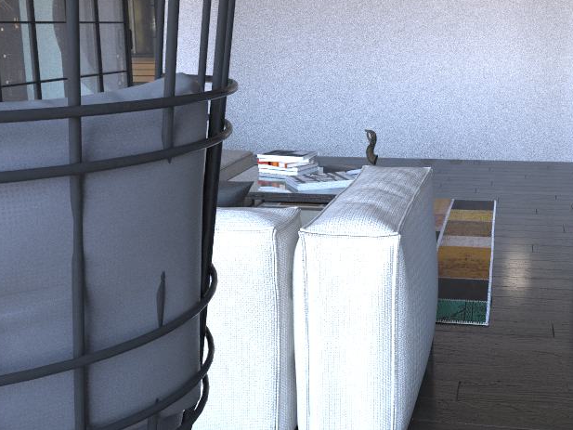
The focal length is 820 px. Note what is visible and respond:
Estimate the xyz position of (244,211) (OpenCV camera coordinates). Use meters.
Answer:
(-0.11, -0.01, 2.28)

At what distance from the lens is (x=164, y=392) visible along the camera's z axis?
1022 mm

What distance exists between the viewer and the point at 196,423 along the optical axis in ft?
7.56

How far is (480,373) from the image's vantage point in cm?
276

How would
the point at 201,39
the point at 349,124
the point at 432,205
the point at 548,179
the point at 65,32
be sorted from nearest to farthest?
1. the point at 201,39
2. the point at 432,205
3. the point at 65,32
4. the point at 548,179
5. the point at 349,124

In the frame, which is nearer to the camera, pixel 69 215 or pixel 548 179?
pixel 69 215

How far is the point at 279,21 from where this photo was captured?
23.8 ft

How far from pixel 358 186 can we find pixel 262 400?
0.78 m

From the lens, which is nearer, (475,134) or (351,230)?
(351,230)

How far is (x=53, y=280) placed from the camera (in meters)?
0.87

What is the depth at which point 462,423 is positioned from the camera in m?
2.43

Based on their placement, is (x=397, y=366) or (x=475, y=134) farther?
(x=475, y=134)

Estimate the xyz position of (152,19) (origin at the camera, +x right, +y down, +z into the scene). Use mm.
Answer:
(-1212, -1776, 7588)

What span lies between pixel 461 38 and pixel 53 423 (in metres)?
6.44

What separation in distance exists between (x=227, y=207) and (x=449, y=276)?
1731mm

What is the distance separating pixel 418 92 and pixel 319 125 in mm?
933

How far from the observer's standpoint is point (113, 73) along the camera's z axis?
641 centimetres

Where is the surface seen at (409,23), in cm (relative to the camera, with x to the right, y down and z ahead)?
(105, -164, 697)

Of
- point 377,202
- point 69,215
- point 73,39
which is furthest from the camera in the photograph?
point 377,202

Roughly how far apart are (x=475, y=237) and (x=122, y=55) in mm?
3389

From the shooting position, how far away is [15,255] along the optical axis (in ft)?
2.73

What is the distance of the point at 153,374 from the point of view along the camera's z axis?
3.27 feet

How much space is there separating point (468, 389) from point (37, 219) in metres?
2.07
